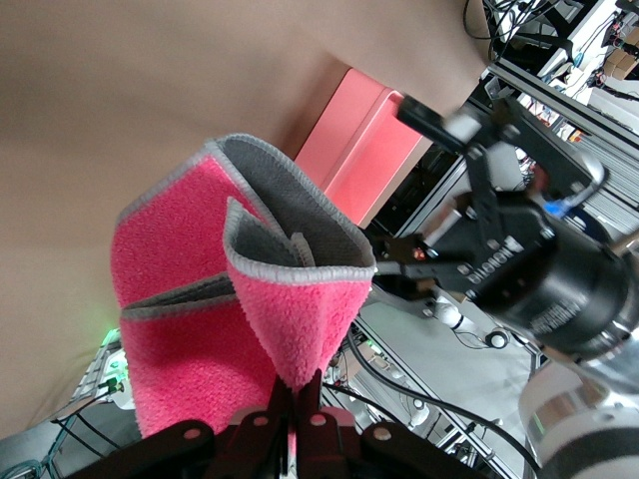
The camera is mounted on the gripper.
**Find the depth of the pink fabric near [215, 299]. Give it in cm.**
17.0 centimetres, roughly.

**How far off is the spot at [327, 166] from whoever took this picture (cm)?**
It's 74.1 centimetres away.

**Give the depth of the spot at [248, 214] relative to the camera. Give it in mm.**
The camera is 158 millimetres from the spot at [248, 214].

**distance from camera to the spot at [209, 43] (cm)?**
Depth: 47.9 centimetres.

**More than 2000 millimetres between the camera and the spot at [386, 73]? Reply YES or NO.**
NO

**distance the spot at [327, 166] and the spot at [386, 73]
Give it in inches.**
~9.7 inches

